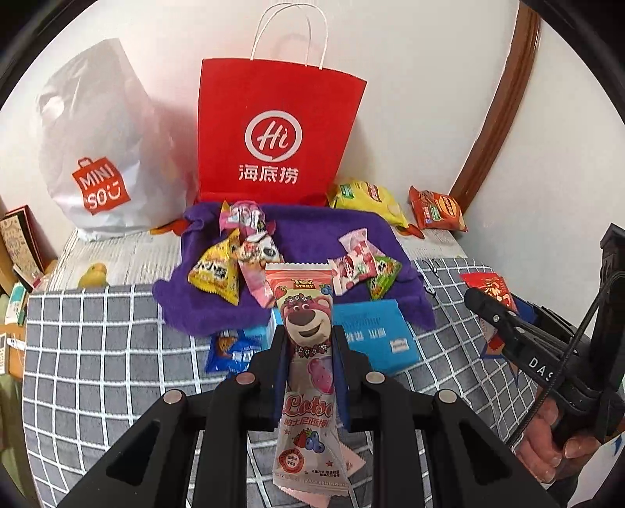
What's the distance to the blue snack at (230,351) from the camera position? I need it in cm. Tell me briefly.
Roughly 23.4 centimetres.
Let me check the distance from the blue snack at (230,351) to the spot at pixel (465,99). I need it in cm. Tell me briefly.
Around 72.9 centimetres, point to point.
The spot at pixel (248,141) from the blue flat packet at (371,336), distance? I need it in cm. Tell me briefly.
About 30.9 centimetres, straight-line.
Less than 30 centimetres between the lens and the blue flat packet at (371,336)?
yes
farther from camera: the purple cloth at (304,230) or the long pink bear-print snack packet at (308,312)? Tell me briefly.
The purple cloth lies farther out.
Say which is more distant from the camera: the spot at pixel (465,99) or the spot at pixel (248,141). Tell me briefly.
The spot at pixel (465,99) is the more distant one.
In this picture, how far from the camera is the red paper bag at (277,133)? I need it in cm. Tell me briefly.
Approximately 30.6 centimetres.
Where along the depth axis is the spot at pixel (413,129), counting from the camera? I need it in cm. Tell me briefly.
The spot at pixel (413,129) sits about 45.5 centimetres away.
